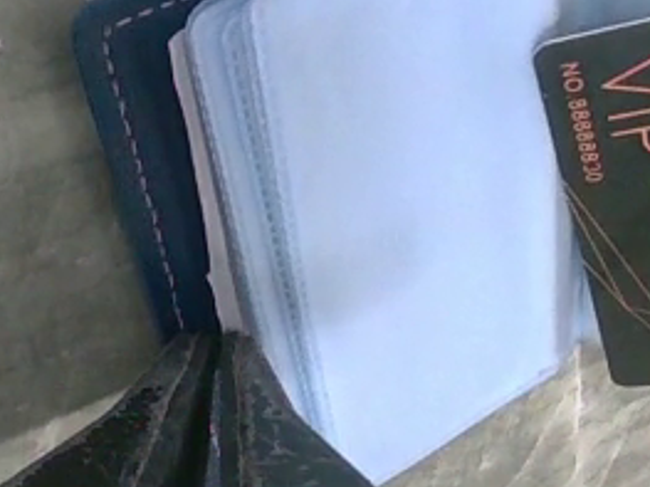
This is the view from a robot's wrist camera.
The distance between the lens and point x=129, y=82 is 120 mm.
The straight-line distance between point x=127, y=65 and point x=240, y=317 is 42 mm.
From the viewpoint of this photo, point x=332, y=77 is 130 mm away.
